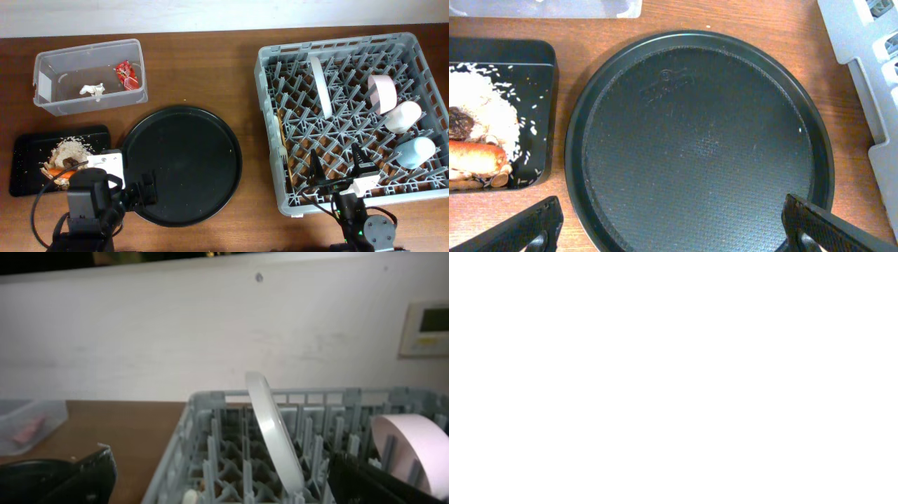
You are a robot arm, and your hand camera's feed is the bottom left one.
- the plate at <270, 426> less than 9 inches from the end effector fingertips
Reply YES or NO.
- YES
